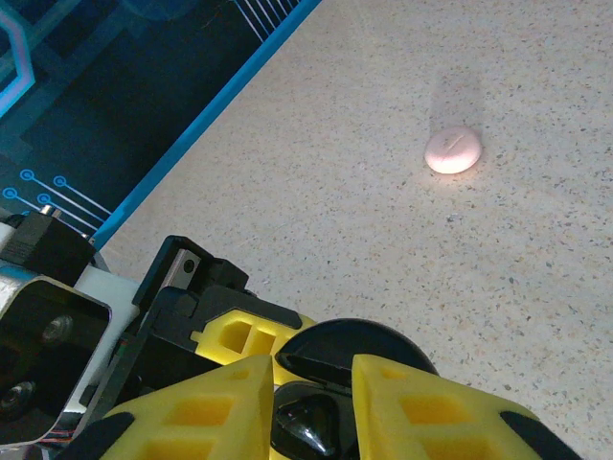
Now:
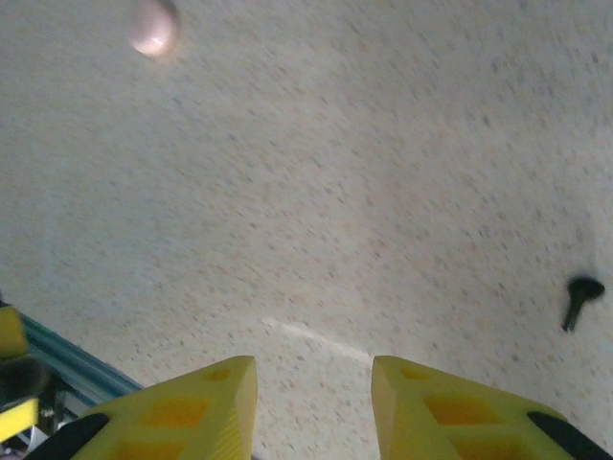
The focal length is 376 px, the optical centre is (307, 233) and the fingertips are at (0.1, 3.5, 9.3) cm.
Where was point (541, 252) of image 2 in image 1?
out of view
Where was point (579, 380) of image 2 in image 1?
out of view
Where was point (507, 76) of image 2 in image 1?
out of view
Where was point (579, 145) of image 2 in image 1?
out of view
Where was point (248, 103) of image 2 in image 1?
[548, 256]
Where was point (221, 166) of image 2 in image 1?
[484, 303]
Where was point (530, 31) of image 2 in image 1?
out of view
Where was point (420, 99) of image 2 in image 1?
out of view
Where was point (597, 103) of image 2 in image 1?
out of view
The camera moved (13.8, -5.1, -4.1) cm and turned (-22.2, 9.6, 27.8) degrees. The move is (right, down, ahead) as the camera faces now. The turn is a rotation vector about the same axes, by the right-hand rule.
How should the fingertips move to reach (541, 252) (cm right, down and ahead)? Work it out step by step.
Match in image 1: out of view, so can't triangulate
Estimated depth ≈ 21.5 cm
Right of the camera = (x - centre x) * depth / focal length = (541 - 307) * 21.5 / 376 = 13.4 cm
Down from the camera = (y - centre y) * depth / focal length = (252 - 233) * 21.5 / 376 = 1.1 cm
Offset = (right, down, depth) - fingertips = (13.4, 1.1, 21.5) - (0.1, 3.5, 9.3) = (13.3, -2.4, 12.2) cm
Between the fingers? no
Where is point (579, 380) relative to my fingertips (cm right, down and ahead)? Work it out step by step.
Match in image 1: out of view, so can't triangulate
Estimated depth ≈ 21.0 cm
Right of the camera ≈ 15.4 cm
Down from the camera ≈ 8.3 cm
Offset = (right, down, depth) - fingertips = (15.4, 8.3, 21.0) - (0.1, 3.5, 9.3) = (15.3, 4.8, 11.7) cm
Between the fingers? no
